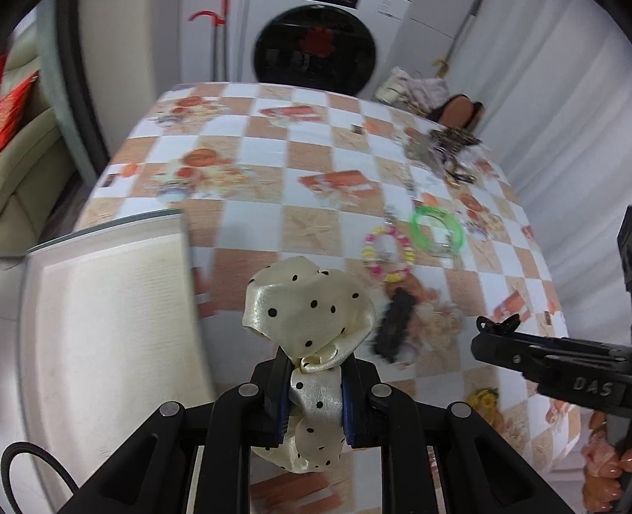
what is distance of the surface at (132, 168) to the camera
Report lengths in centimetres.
27.3 centimetres or so.
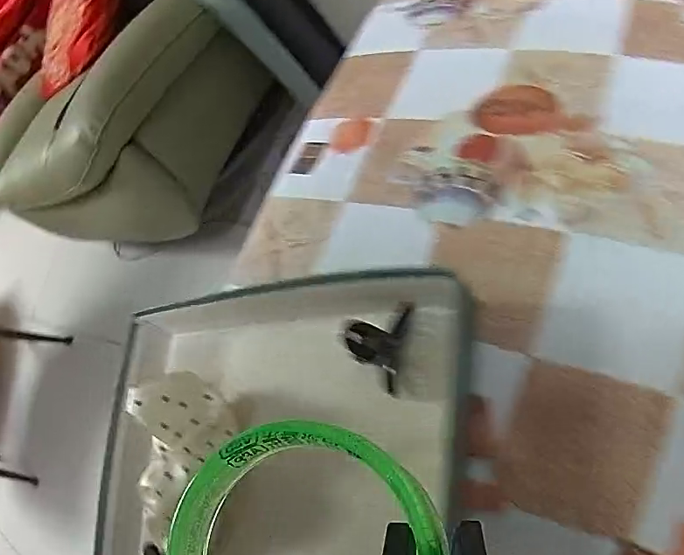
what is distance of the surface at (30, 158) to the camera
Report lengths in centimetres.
106.2 centimetres or so.
